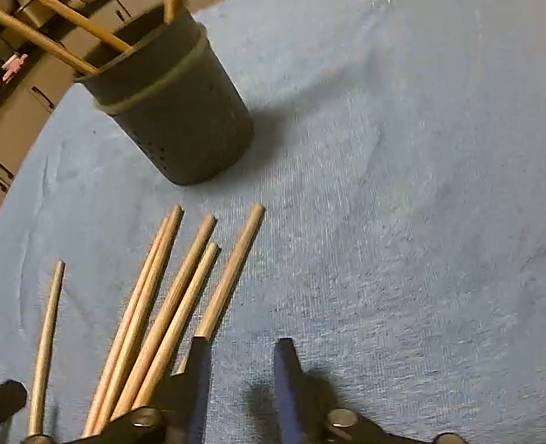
**what is distance of point (180,226) to the camera
A. 215 millimetres
B. 52 millimetres
C. 435 millimetres
D. 106 millimetres**
A. 215 millimetres

**If I drew a straight line from point (429,339) to point (85,267), how long would it be?
A. 335 millimetres
B. 222 millimetres
C. 148 millimetres**
B. 222 millimetres

**Distance between point (164,168) and point (415,126) please
A. 274 millimetres
B. 155 millimetres**
B. 155 millimetres

**how far away is point (415,126) from the camera in this shot
A. 386 millimetres
B. 92 millimetres
C. 45 millimetres
D. 189 millimetres**
D. 189 millimetres

**In this picture, how far from the camera is point (429,339)?
A. 223 millimetres
B. 712 millimetres
C. 399 millimetres
D. 125 millimetres**
D. 125 millimetres

**If you measured from the camera, would point (64,114) or point (507,402) be closer?
A. point (64,114)
B. point (507,402)**
B. point (507,402)

